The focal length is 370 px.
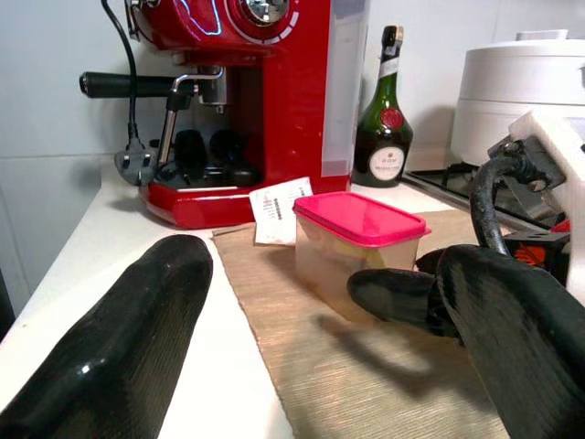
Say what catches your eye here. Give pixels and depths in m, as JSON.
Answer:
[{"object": "small paper slip", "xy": [280, 208], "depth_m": 0.421}]

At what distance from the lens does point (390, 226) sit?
9.70 inches

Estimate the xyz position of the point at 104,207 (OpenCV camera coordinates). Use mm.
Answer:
(-242, -19, 467)

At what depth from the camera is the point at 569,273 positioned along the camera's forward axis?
0.134m

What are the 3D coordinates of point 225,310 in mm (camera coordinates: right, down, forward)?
(-50, 62, 263)

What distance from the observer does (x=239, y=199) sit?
411 mm

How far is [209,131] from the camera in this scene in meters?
0.575

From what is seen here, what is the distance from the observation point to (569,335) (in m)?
0.059

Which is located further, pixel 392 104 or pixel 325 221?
pixel 392 104

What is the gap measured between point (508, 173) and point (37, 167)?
60.5cm

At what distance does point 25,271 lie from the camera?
1.897ft

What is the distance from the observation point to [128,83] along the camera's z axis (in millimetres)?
418

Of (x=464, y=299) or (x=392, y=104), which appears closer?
(x=464, y=299)

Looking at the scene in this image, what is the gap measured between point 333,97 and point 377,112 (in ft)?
0.581

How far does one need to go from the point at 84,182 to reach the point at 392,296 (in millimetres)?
532

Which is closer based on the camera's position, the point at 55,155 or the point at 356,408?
the point at 356,408

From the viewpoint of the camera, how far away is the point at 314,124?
1.368 ft

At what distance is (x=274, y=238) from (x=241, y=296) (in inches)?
4.23
